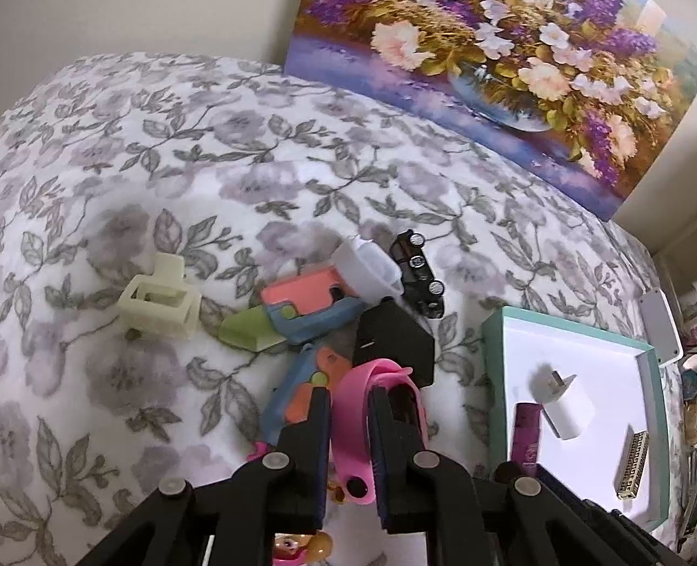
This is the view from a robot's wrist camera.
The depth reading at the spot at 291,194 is 29.6 centimeters.
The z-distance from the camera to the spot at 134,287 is 19.0 centimeters.
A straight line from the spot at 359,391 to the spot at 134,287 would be 16.9 centimeters long.
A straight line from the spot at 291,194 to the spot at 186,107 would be 21.0 centimeters long.
